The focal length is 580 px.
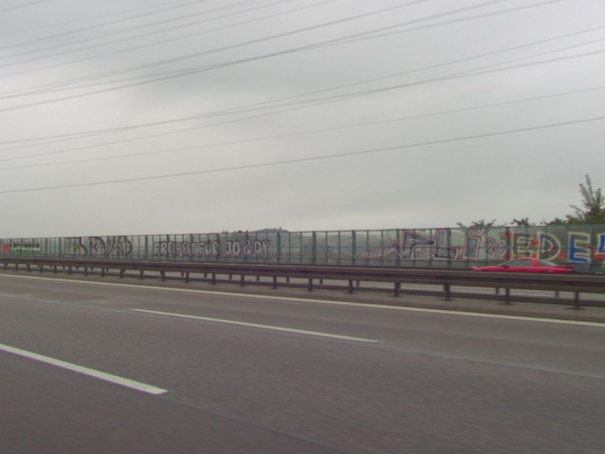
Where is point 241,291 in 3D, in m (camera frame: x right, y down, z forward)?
(-1.72, 1.75, 16.14)

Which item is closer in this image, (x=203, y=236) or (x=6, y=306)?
(x=6, y=306)

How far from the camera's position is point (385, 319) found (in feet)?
34.6

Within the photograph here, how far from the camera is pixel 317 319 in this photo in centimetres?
1055

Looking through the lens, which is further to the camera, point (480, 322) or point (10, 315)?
point (10, 315)

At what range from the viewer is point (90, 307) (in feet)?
42.0

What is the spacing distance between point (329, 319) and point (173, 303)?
459cm

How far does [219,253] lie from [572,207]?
2616cm

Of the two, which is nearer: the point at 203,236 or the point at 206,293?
the point at 206,293

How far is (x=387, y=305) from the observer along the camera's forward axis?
12.9 meters

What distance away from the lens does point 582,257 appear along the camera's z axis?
99.0ft

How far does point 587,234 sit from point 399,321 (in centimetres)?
2332

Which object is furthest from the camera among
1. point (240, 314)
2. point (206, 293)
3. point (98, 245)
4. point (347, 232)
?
point (98, 245)

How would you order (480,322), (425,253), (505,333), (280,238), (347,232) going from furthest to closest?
(280,238) → (347,232) → (425,253) → (480,322) → (505,333)

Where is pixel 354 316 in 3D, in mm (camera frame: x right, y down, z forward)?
(973, 1644, 11037)

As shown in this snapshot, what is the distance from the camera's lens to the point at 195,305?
1306 centimetres

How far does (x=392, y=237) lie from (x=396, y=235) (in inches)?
12.6

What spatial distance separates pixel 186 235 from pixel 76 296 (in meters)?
35.4

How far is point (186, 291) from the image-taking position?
17.1m

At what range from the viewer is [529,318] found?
35.1ft

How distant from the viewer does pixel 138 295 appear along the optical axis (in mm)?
15740

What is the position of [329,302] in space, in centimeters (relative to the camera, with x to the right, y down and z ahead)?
(61, 172, 1364)

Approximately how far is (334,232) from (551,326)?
3068 centimetres
